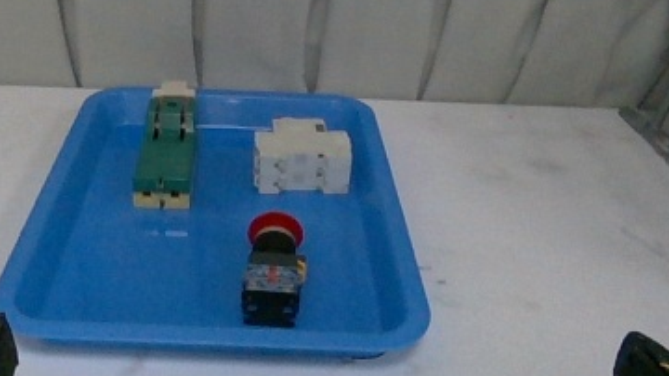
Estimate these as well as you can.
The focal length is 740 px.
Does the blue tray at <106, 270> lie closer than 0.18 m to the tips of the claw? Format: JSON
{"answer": false}
